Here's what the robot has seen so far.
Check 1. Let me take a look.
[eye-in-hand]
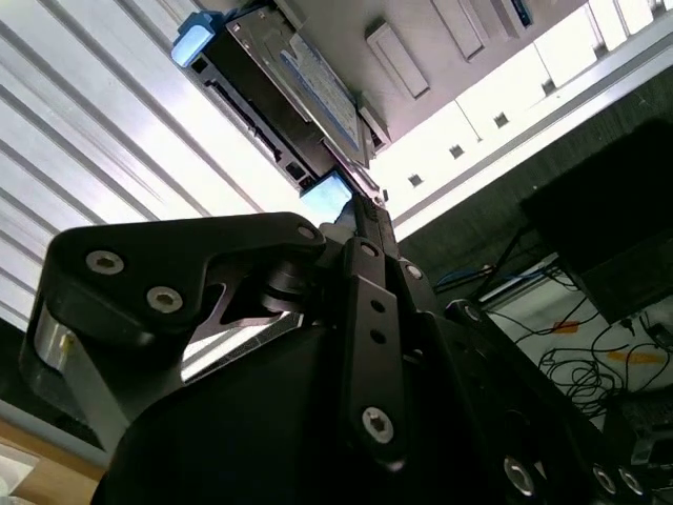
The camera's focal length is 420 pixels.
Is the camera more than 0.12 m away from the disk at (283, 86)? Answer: yep
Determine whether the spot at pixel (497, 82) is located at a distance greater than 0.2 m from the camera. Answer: yep
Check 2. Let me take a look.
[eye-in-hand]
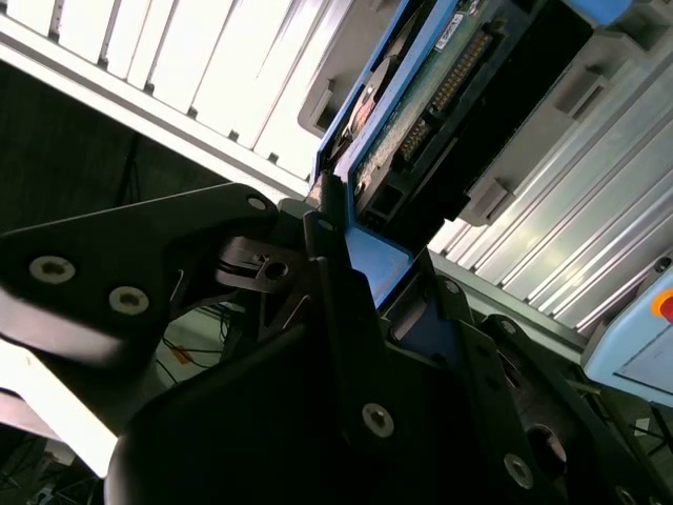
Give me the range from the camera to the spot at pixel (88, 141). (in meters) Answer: 1.214 m
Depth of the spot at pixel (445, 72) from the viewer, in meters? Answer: 0.114 m
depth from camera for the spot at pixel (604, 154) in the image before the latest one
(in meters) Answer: 1.152 m
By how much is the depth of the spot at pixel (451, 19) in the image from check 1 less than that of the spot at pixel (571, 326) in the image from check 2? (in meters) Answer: 0.215 m
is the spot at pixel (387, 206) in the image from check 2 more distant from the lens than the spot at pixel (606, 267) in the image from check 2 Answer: nope
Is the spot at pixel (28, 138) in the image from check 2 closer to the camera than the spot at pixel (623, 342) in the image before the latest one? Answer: yep
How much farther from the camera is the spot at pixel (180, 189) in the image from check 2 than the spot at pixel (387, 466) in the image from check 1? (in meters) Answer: 1.220 m
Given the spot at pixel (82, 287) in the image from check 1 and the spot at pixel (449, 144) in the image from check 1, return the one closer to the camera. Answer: the spot at pixel (82, 287) in the image from check 1
